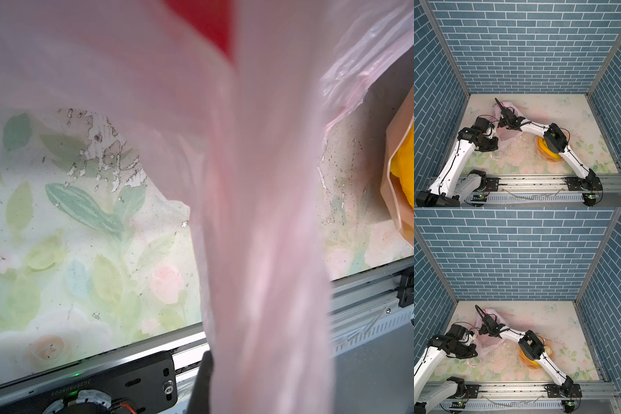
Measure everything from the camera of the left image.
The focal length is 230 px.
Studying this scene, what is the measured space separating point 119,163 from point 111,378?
0.204 metres

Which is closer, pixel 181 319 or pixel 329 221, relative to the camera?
pixel 181 319

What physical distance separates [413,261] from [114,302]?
493 mm

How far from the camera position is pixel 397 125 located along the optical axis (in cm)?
24.9

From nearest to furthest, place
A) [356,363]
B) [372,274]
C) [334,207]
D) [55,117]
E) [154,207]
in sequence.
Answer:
[55,117], [154,207], [334,207], [372,274], [356,363]

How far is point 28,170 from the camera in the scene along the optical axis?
0.182m

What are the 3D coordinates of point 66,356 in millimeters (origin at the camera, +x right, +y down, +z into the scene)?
(-136, 135, 218)

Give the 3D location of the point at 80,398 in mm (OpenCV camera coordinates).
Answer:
(-124, 176, 218)

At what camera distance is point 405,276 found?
392 mm

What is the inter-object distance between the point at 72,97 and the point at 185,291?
19.2 centimetres

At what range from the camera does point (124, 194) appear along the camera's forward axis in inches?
8.22

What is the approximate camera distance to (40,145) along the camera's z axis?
182 millimetres

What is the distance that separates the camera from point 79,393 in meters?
0.221

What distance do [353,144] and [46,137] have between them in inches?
12.79

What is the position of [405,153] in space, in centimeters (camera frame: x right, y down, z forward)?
(21.3, -5.2, 24.7)

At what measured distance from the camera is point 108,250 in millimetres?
213

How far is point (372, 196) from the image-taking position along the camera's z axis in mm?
326

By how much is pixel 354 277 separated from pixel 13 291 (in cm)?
42.9

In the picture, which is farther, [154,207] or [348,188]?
[348,188]

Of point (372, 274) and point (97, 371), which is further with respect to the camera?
point (372, 274)

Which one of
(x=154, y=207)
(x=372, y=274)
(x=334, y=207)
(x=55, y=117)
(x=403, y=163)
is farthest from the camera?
(x=372, y=274)

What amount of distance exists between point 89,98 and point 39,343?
204 mm

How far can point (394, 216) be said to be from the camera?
10.63 inches
